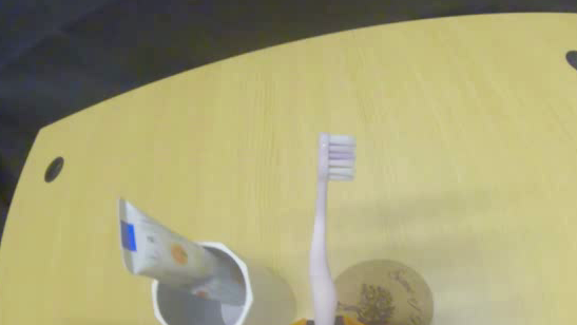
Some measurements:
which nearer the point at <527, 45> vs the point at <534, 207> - the point at <534, 207>
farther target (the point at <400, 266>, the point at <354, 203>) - the point at <354, 203>
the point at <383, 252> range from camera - 29.7 cm
